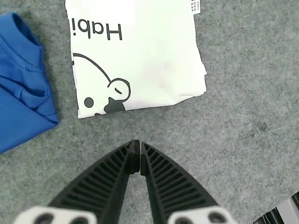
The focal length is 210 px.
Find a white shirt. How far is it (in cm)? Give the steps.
Pixel: (135, 56)
Edge pixels: (71, 59), (196, 44)
Apparent size = sqrt((196 - 71)**2 + (59 - 44)**2) = 126 px
True size ~ 13.9 cm
Distance = focal length * true size / apparent size = 210 * 13.9 / 126 = 23.2 cm
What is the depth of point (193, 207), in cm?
8.2
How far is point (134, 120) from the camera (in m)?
0.250
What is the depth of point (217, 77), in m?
0.275
